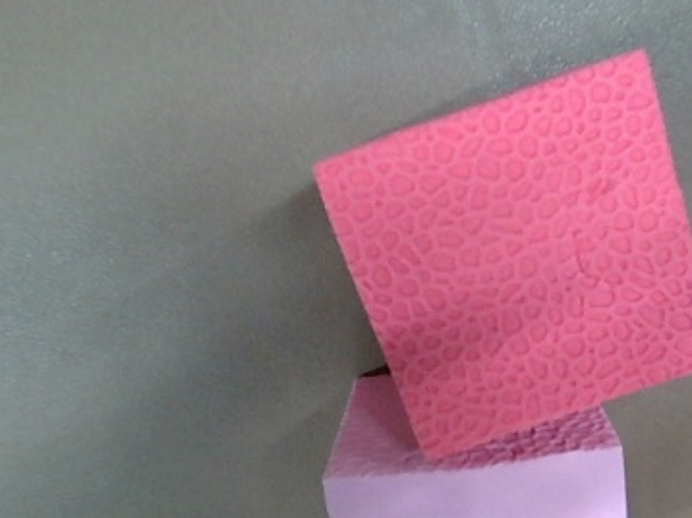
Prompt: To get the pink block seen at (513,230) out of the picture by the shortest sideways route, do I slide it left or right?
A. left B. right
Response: B.

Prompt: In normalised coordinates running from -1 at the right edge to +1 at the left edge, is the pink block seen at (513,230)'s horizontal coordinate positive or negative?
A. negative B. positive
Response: A.

